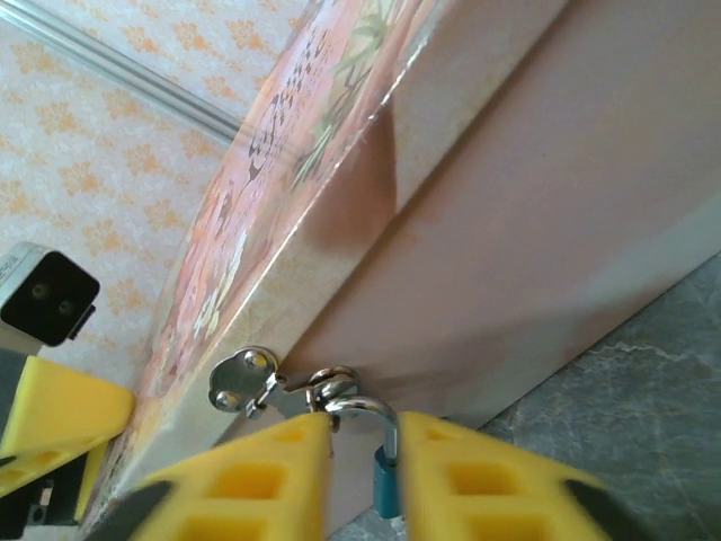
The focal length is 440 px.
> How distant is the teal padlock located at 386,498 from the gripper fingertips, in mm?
The fingertips are 22 mm from the teal padlock located at 386,498.
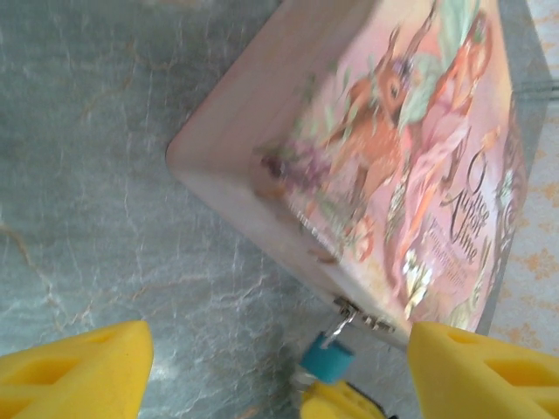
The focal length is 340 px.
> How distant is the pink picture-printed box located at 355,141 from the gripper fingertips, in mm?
The fingertips are 75 mm from the pink picture-printed box located at 355,141.
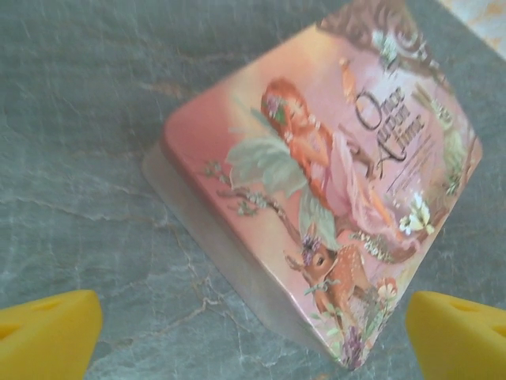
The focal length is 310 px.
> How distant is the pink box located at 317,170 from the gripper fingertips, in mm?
The fingertips are 111 mm from the pink box located at 317,170.
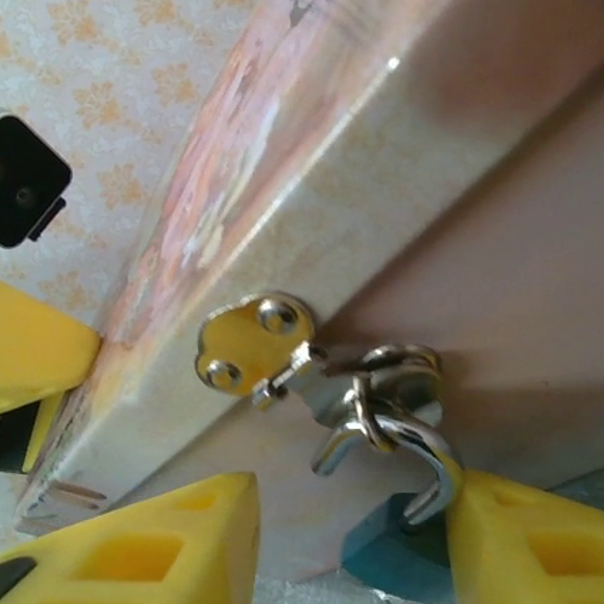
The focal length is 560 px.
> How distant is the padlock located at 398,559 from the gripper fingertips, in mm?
The fingertips are 21 mm from the padlock located at 398,559.
